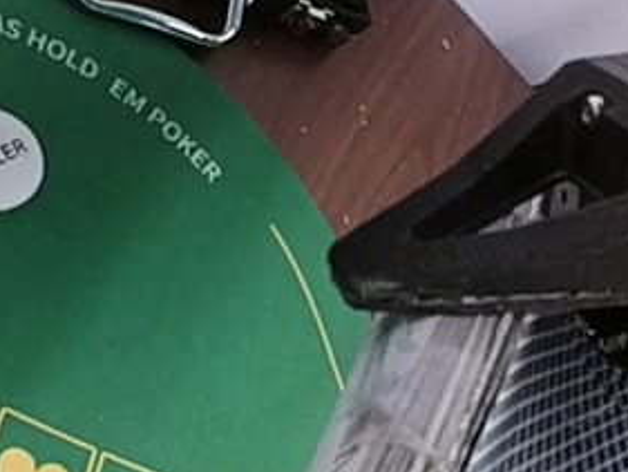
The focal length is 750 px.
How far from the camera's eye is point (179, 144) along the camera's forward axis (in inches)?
14.59

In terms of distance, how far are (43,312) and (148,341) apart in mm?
50

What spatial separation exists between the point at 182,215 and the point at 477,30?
38.6 cm

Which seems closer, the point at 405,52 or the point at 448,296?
the point at 448,296

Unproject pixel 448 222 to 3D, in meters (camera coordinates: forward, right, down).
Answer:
(0.141, 0.025, -0.002)

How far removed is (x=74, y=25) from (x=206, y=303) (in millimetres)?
153

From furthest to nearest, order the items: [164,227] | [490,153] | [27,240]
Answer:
[164,227], [27,240], [490,153]

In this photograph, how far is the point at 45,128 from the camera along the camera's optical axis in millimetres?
322

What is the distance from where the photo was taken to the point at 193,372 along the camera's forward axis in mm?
330

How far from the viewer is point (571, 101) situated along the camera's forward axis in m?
0.148

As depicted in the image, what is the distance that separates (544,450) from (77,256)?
0.238 m

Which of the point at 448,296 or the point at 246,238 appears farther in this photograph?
the point at 246,238

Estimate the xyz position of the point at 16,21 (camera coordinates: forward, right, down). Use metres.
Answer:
(0.330, -0.142, -0.102)

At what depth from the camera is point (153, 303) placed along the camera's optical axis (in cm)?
32.8

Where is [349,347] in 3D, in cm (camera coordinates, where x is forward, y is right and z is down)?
(39.8, 1.9, 5.9)

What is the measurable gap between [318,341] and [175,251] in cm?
9.0

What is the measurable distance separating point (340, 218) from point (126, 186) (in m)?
0.138

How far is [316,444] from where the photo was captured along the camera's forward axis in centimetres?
35.9

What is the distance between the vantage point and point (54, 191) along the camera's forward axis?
0.314 metres

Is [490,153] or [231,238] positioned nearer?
[490,153]

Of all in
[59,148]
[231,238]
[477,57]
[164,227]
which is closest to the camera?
[59,148]

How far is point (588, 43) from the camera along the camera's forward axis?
671 mm

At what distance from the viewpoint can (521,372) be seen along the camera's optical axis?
12.0cm
